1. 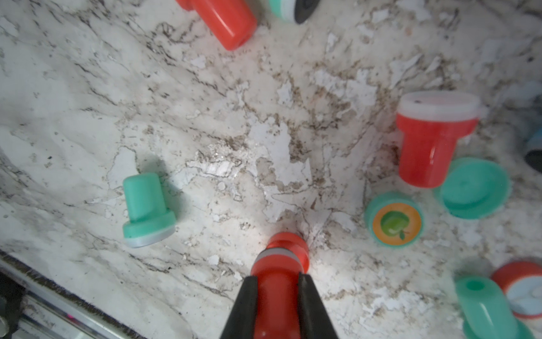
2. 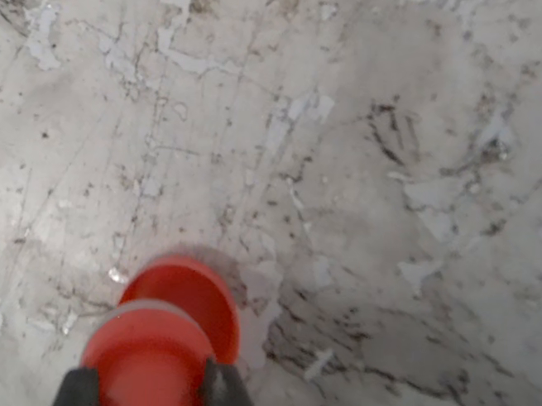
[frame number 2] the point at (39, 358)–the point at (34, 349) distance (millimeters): 2
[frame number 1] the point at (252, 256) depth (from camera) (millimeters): 135
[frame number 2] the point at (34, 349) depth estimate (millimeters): 127
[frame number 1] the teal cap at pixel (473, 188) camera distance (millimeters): 100
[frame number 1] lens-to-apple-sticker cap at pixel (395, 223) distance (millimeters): 106
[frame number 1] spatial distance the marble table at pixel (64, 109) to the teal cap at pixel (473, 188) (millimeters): 225
